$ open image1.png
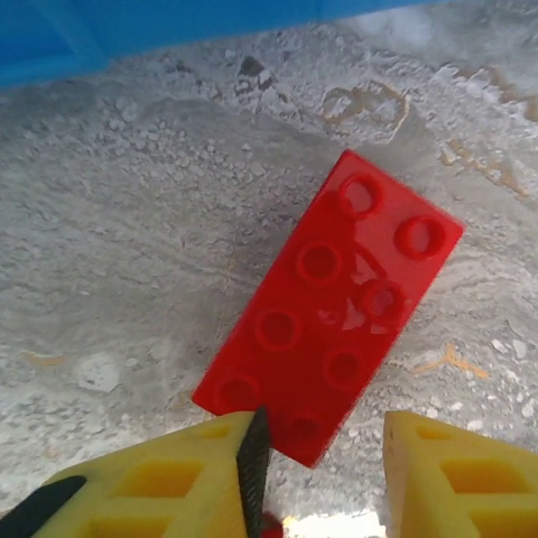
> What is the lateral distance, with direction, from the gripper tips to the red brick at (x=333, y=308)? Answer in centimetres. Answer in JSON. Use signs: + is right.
{"right_cm": 0.2}
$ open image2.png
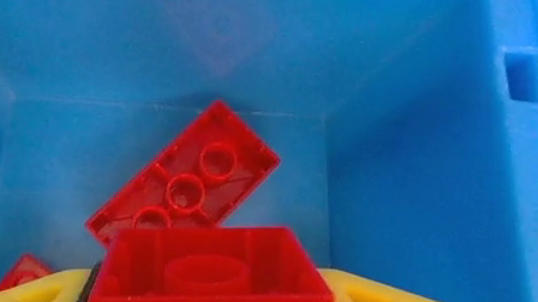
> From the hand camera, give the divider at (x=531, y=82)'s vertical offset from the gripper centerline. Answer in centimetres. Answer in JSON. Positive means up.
{"up_cm": 2.1}
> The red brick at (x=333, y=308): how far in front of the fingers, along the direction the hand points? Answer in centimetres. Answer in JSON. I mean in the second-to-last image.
{"value_cm": 1.0}
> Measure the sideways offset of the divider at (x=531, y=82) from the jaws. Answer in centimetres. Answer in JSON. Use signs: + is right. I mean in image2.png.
{"right_cm": 7.1}
